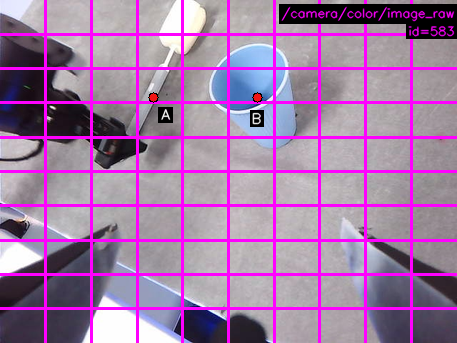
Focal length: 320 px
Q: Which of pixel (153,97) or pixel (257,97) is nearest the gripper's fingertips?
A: Pixel (257,97).
